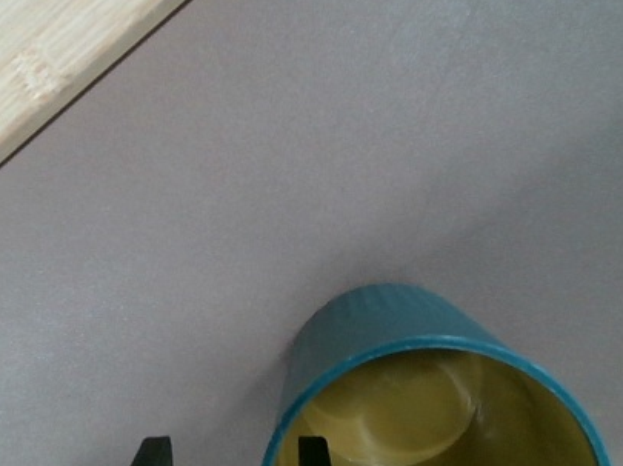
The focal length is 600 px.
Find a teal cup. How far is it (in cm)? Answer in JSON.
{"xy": [442, 425], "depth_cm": 22.8}
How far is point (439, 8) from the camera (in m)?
0.215
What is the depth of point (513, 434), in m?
0.197
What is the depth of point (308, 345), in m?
0.186
